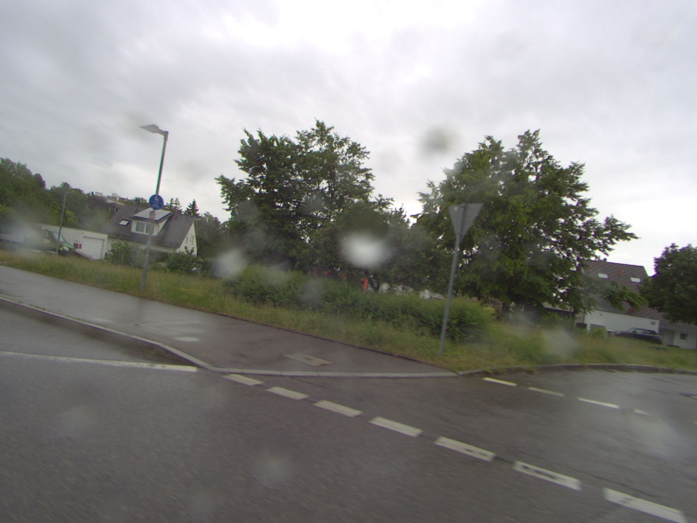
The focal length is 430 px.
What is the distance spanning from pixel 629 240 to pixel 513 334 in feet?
38.1

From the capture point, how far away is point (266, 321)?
9498 mm

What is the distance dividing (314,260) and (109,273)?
21.2 ft

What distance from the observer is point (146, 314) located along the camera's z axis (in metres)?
8.13

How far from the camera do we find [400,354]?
8.07m

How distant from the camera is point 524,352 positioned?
30.3ft

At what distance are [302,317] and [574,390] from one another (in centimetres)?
551

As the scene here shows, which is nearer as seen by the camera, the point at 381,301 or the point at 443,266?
the point at 381,301

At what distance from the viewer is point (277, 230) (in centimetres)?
1897

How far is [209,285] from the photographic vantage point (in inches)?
524

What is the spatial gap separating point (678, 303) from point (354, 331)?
32557mm

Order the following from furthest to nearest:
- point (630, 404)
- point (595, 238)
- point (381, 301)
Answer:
point (595, 238) > point (381, 301) > point (630, 404)

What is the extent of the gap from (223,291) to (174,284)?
1.63 metres

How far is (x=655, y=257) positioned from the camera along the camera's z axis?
110ft

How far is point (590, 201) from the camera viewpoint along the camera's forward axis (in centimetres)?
1939

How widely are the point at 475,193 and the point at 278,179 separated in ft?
31.1

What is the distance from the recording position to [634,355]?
12.7 metres

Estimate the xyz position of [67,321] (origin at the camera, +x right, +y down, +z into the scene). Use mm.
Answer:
(-4698, 966, 6943)

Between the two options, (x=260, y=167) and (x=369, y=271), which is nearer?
(x=369, y=271)

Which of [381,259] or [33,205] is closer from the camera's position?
[381,259]

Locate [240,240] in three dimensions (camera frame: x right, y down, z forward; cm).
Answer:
(-762, -141, 2985)

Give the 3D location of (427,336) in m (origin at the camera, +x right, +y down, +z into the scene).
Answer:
(1.59, 1.46, 8.77)

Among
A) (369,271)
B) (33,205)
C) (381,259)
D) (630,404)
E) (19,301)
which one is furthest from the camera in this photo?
(33,205)
